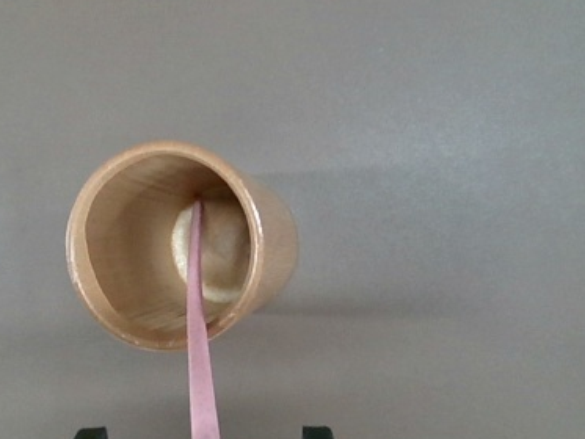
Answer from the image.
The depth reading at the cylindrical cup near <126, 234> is 297 millimetres.
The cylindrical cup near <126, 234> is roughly 85 millimetres across.
